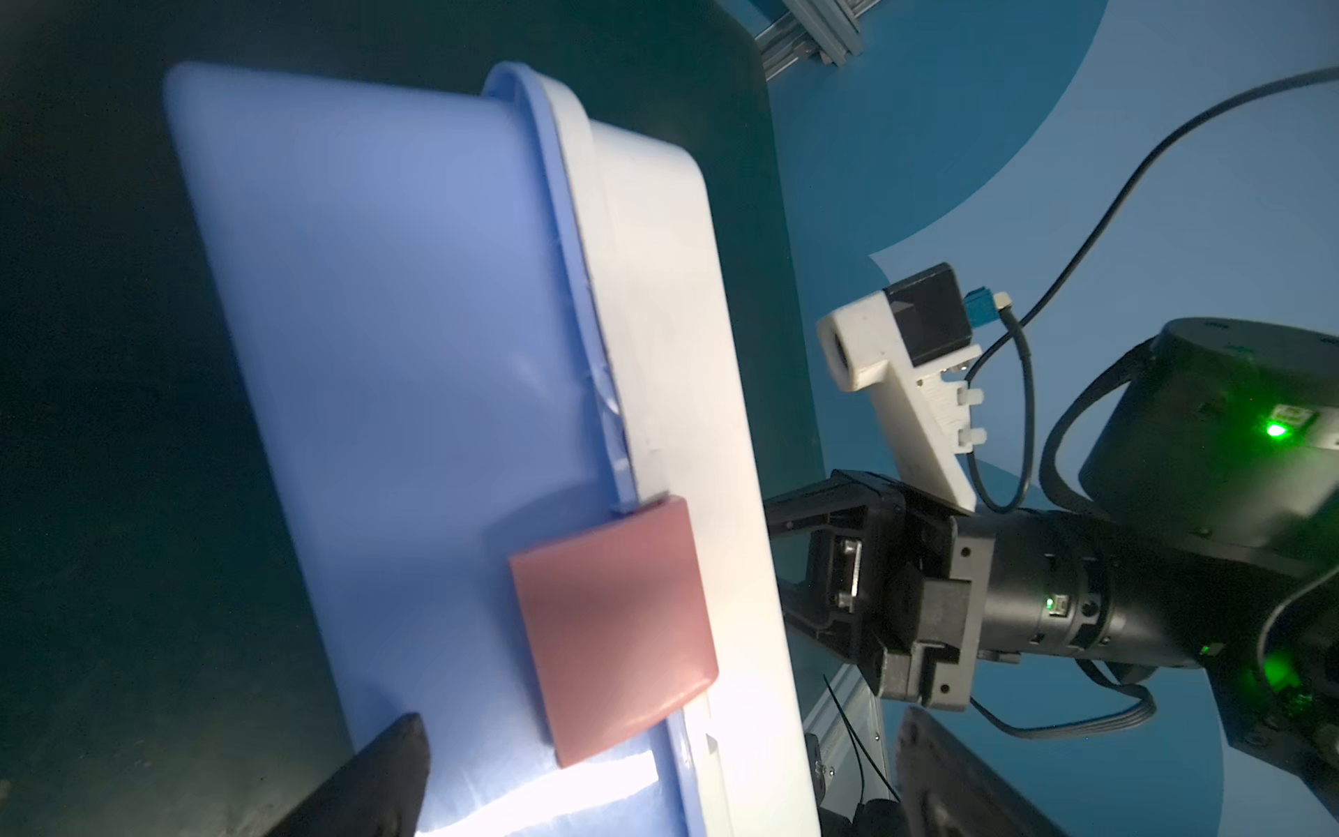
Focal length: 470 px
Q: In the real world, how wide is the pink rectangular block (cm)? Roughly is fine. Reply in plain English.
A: The pink rectangular block is roughly 4 cm across.
